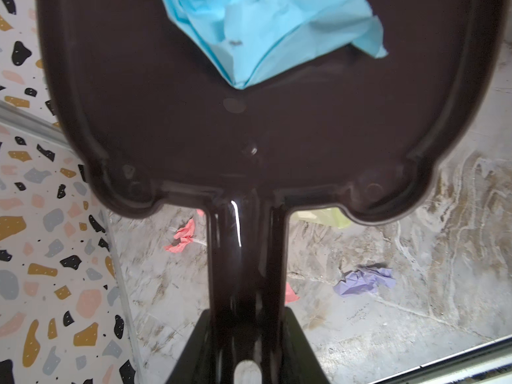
The lilac scrap at (364, 279), length end to end? (Unit: centimetres) Leave out the unit. -> 8.7
Depth-wise, which is further back, the dark brown dustpan or the lilac scrap at (364, 279)? -> lilac scrap
